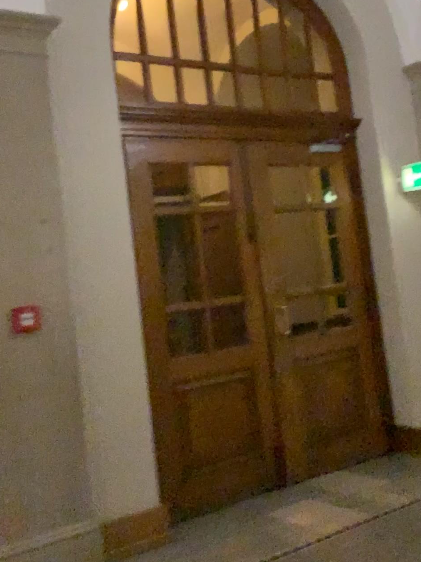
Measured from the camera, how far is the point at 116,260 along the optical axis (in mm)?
4605

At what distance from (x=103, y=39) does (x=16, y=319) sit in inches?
76.3

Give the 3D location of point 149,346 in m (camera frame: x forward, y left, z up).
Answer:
(5.00, 0.41, -0.45)

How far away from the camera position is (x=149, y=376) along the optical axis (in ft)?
16.3

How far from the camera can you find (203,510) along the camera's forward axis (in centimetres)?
510

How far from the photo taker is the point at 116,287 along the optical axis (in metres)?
4.60

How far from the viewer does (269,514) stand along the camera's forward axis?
4.85 m

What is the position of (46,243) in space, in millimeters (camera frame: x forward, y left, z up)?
(4286, 970, 225)

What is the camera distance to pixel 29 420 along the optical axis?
13.6 ft

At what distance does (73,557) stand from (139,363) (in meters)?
1.17

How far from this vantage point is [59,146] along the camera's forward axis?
4.50 metres

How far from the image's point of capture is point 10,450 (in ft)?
13.4

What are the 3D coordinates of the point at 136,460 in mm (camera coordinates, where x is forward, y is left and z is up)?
(4622, 459, -1117)

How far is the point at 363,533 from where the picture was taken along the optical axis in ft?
14.0
